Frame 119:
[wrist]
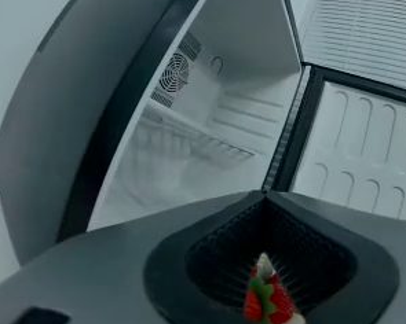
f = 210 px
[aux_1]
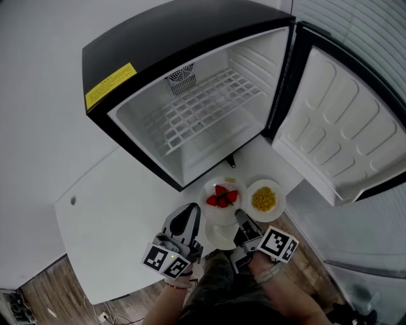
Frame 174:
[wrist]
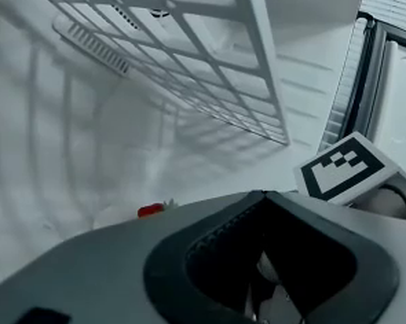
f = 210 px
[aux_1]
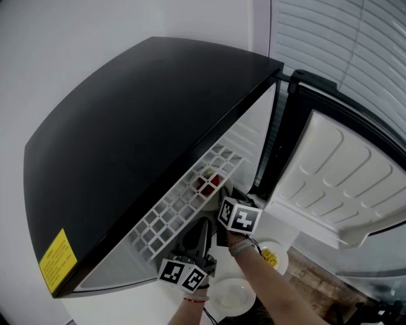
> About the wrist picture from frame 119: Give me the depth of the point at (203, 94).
20.0 inches
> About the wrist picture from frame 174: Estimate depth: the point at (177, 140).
13.0 inches
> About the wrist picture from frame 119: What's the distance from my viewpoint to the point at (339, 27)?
18.8 inches
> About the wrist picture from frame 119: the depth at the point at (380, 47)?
16.1 inches
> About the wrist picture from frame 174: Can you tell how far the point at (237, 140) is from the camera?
11.7 inches
